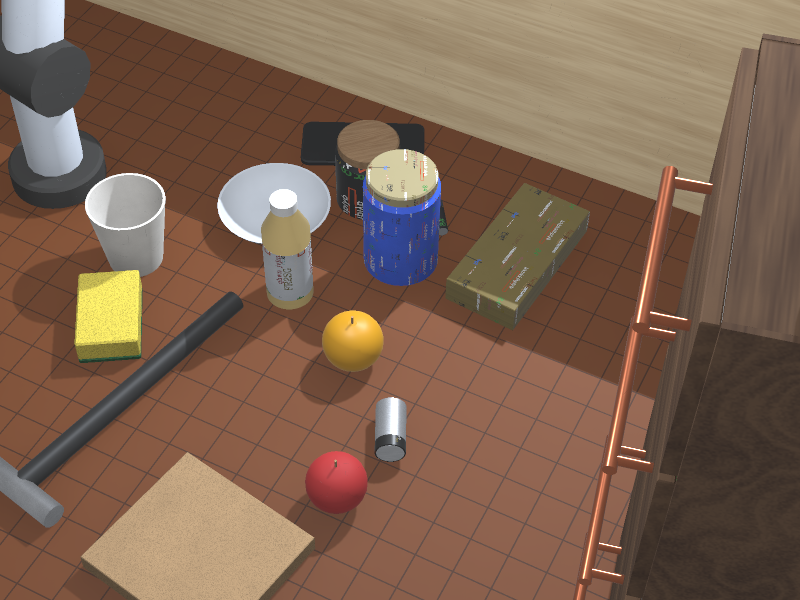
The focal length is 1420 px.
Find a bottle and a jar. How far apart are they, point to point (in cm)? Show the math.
Bottle: at (287, 252), depth ~ 156.1 cm
Jar: at (401, 217), depth ~ 156.5 cm
Offset across the image ~ 13.2 cm
Depth offset = 156.5 - 156.1 = 0.4 cm
Total distance = sqrt(offset across the image**2 + depth offset**2) = sqrt(13.2**2 + 0.4**2) = 13.2 cm
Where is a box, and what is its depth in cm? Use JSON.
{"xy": [198, 542], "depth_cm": 140.9}
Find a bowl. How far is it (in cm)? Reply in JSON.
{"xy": [255, 191], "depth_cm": 174.8}
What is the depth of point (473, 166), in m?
1.792
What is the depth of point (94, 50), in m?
1.931
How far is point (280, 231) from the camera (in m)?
1.547
